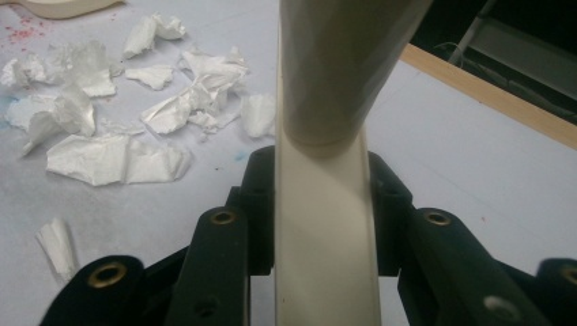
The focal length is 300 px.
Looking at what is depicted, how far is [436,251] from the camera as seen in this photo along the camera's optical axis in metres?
0.061

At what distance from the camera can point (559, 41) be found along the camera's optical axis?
120.2cm

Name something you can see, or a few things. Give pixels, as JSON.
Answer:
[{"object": "brush handle", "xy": [340, 67]}]

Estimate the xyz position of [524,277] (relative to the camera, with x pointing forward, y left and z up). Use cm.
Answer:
(6.2, -5.0, -2.4)

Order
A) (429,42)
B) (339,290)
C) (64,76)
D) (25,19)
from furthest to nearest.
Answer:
(429,42) > (25,19) > (64,76) > (339,290)

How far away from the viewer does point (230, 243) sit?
0.208ft

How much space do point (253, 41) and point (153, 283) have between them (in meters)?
0.357

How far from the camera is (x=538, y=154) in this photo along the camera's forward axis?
1.002 ft

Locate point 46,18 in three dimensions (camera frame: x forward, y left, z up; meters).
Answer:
(0.343, 0.281, 0.169)

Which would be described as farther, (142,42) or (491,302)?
(142,42)

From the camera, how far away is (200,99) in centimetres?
28.8

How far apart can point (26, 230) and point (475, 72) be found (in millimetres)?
1752

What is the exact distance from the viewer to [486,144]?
305mm

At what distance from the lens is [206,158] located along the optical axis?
24.5 cm

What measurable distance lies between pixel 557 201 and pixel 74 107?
442mm

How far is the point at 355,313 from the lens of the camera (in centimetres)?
7.2

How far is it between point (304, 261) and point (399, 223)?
0.027 metres

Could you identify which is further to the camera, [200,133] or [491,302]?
[200,133]
